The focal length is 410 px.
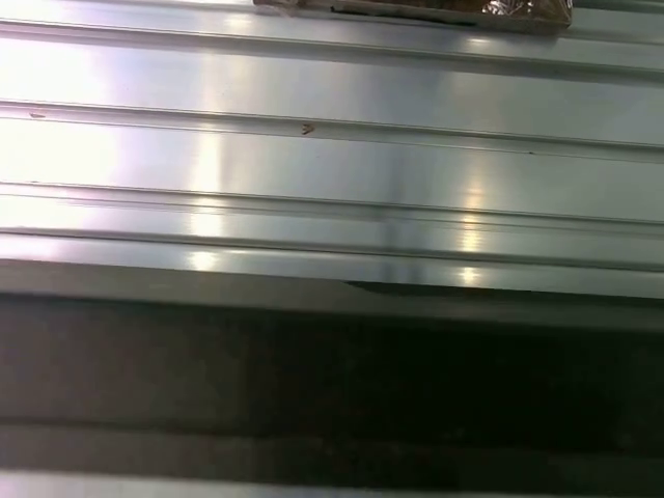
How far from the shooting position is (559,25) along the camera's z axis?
0.664ft

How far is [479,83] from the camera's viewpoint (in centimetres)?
20.8

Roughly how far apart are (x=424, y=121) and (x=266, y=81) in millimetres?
82

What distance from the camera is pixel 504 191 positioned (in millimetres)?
212

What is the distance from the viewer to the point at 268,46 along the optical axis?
0.21 m

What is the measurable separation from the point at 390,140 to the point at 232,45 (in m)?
0.09

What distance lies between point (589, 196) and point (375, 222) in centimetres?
11.3

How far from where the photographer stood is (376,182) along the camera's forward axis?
211mm

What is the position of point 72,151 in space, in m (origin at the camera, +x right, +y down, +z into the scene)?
(-0.129, -0.051, 0.204)

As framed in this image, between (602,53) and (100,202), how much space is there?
0.884 feet

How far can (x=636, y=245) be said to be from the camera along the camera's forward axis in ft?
0.71

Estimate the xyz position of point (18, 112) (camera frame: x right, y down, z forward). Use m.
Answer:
(-0.153, -0.069, 0.200)

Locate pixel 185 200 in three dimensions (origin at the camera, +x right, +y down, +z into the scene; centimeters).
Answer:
(-7.5, -2.7, 21.3)

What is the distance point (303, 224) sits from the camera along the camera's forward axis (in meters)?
0.21

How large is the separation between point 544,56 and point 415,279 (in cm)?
13.2

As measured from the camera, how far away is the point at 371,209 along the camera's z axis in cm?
21.5

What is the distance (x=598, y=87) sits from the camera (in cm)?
20.9

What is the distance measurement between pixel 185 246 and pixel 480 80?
0.570 feet
